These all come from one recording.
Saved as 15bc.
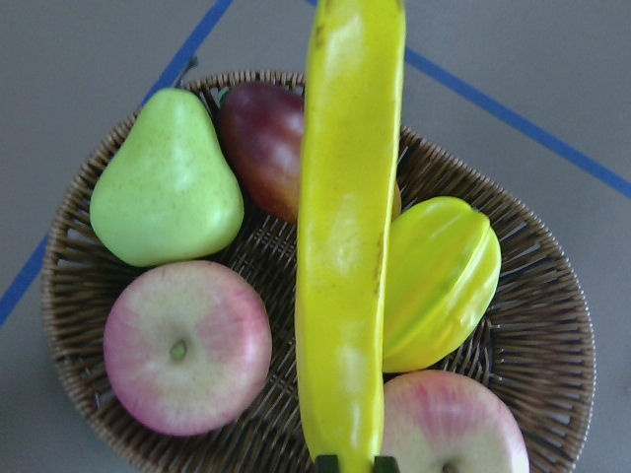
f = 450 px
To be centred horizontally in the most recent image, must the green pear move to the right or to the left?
Right
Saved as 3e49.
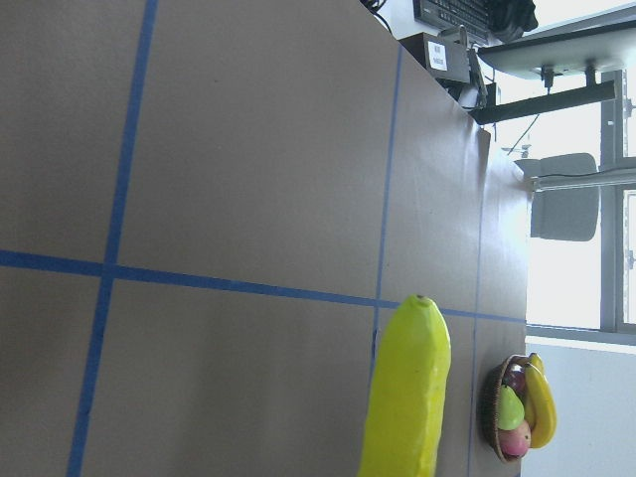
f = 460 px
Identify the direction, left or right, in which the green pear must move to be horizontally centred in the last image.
Left
